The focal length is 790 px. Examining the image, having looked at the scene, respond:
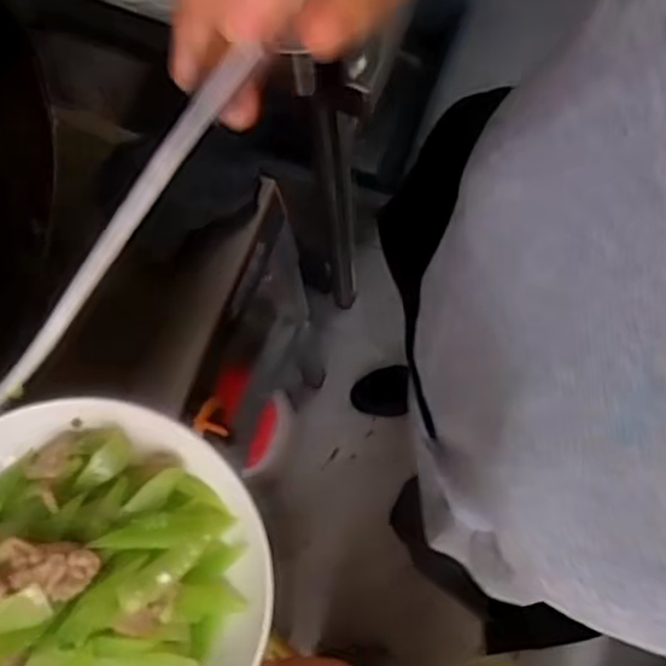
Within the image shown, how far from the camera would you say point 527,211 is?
27.6 cm

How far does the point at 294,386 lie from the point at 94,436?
3.171 feet

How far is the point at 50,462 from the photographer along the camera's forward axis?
0.420 metres

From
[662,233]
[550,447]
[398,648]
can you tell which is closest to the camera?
[662,233]

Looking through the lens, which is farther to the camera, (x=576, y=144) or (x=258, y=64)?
(x=576, y=144)

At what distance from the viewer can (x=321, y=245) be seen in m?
1.379

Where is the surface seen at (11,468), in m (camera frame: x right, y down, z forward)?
(-0.171, 0.073, 0.429)

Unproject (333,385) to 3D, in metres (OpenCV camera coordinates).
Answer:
(0.002, 0.095, 1.409)

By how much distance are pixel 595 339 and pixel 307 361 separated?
3.831ft

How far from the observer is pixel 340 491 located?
138.1 cm

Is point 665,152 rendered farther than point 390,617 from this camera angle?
No

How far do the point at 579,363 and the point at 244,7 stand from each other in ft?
0.478

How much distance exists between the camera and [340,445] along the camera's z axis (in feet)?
4.526

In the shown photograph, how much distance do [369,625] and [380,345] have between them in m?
0.501

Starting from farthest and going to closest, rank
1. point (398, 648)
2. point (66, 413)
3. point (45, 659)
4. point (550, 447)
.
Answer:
point (398, 648) > point (66, 413) > point (45, 659) > point (550, 447)

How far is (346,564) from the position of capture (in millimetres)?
1373

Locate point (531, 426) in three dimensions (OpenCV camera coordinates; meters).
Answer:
(0.069, 0.033, 0.269)

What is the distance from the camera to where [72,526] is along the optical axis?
16.07 inches

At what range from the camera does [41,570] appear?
15.08 inches

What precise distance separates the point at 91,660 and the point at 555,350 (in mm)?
275

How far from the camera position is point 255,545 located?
0.411 m

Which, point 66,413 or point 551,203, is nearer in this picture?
point 551,203

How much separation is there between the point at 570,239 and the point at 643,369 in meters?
0.053
